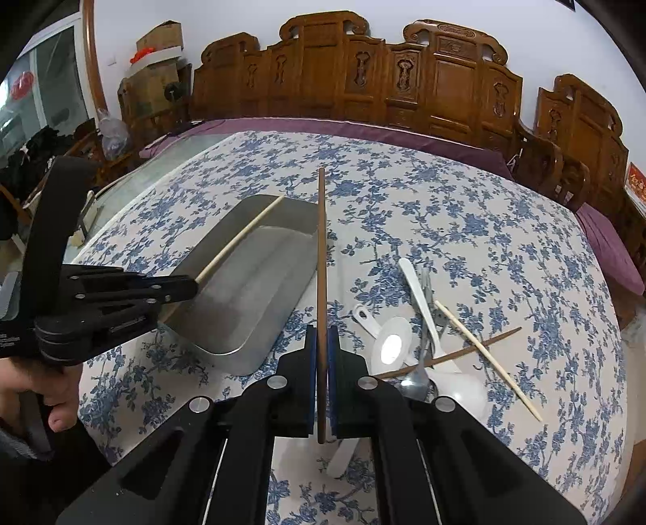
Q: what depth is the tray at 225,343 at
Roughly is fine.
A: ~23 centimeters
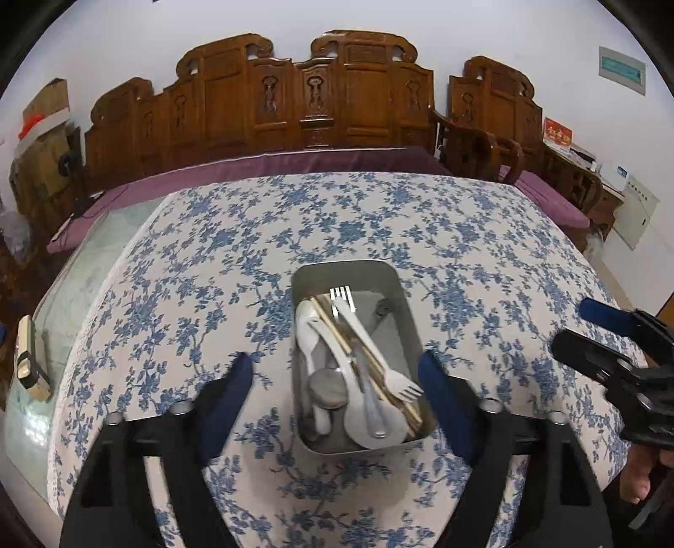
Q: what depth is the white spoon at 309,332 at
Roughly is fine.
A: ~29 centimeters
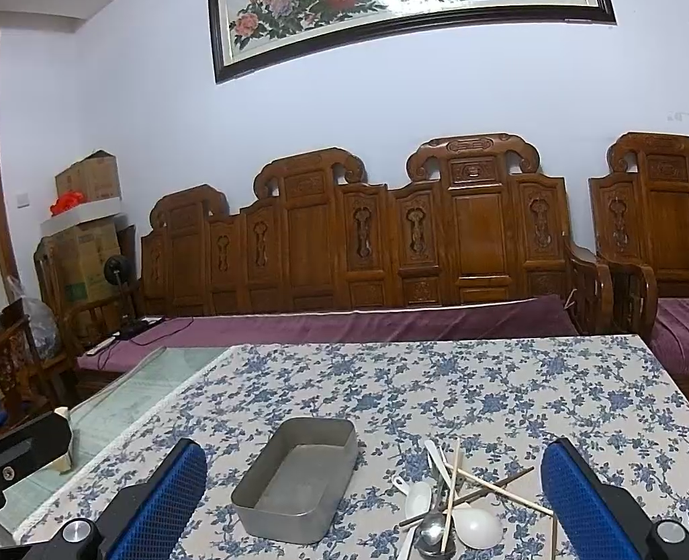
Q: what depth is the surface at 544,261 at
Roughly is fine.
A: ~143 centimeters
